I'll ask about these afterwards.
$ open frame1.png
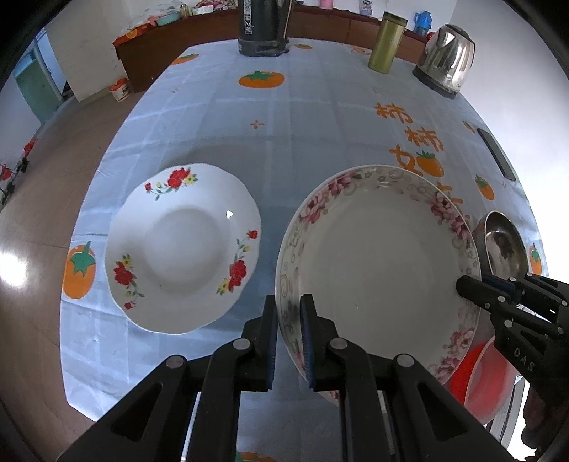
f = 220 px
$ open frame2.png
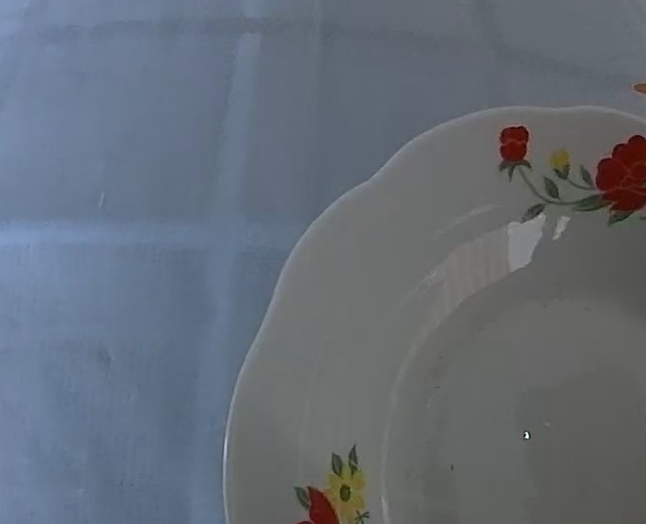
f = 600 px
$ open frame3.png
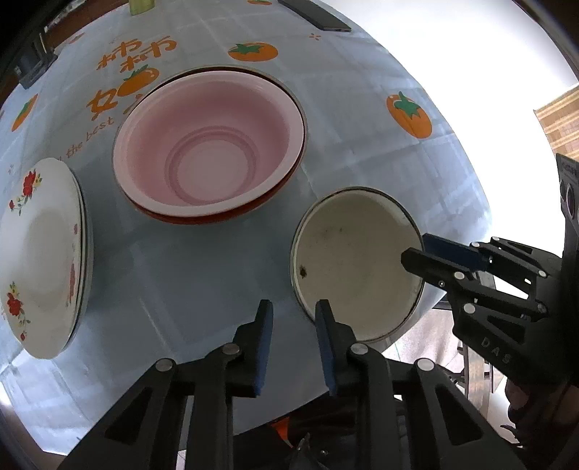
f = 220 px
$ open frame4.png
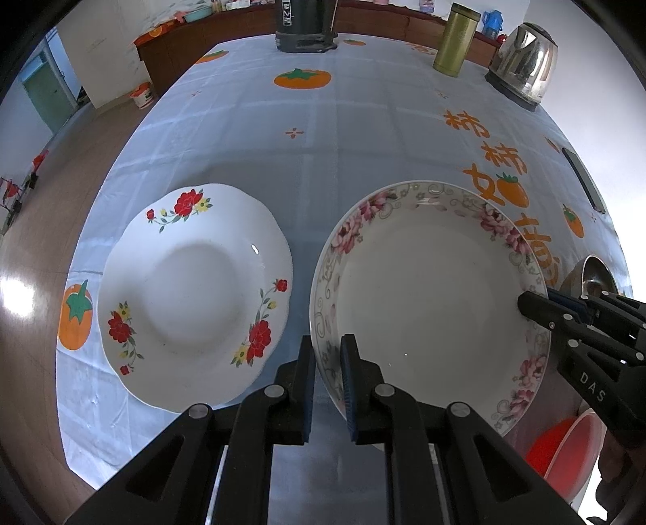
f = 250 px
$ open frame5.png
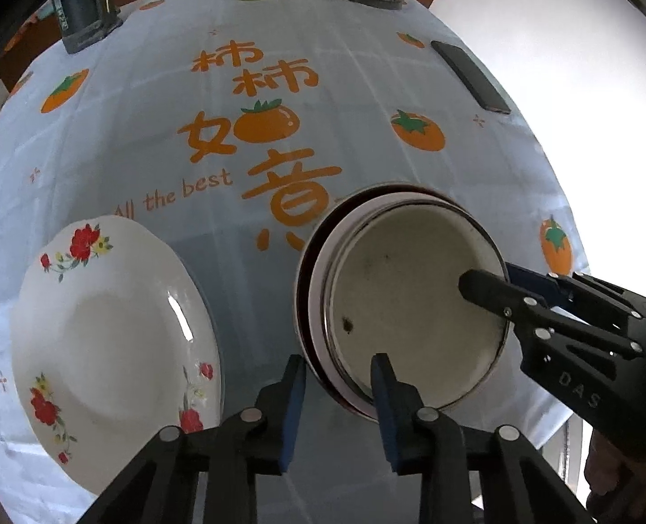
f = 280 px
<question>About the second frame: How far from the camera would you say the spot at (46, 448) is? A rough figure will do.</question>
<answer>about 6 in</answer>
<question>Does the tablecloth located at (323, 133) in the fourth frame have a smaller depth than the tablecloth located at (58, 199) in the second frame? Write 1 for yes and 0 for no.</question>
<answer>0</answer>
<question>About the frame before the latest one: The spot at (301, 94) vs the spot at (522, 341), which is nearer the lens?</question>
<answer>the spot at (522, 341)</answer>
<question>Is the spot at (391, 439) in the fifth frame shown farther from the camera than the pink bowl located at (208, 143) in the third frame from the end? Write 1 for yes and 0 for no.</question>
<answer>0</answer>
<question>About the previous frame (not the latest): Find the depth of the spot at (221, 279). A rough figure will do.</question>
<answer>about 7 in</answer>
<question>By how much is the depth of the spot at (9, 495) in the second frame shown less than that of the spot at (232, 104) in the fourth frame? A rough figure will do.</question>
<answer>5 in</answer>
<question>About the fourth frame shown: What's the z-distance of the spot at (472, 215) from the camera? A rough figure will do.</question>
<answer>about 6 in</answer>
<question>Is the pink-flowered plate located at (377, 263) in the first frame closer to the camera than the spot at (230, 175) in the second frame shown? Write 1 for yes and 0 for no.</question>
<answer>1</answer>
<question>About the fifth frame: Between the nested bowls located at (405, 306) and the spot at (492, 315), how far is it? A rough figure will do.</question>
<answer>about 2 in</answer>
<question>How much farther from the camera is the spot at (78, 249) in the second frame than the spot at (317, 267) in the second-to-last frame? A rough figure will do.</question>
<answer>3 in</answer>
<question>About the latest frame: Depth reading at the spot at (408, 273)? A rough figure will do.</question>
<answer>about 6 in</answer>
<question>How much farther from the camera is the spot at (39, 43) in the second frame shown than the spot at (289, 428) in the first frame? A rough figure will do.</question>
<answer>3 in</answer>
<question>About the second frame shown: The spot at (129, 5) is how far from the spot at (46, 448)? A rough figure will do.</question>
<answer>about 8 in</answer>
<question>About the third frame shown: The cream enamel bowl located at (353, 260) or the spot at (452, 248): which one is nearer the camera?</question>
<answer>the spot at (452, 248)</answer>
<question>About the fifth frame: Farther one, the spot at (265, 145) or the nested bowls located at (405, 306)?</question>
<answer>the spot at (265, 145)</answer>
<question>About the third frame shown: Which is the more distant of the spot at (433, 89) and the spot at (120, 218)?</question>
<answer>the spot at (433, 89)</answer>
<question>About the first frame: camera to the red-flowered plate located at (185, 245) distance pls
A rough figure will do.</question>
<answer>about 9 in</answer>
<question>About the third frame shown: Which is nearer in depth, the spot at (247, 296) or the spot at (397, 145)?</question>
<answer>the spot at (247, 296)</answer>
